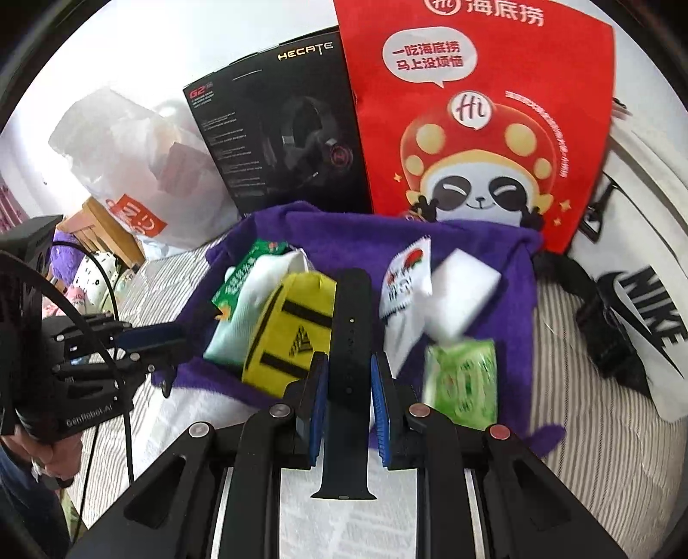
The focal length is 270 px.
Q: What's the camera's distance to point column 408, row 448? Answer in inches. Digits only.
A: 2.7
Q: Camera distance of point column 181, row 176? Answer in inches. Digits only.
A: 11.2
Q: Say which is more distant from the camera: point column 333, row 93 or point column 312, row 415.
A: point column 333, row 93
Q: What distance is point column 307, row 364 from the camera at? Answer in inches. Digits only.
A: 8.0
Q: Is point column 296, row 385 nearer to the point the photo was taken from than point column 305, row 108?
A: yep
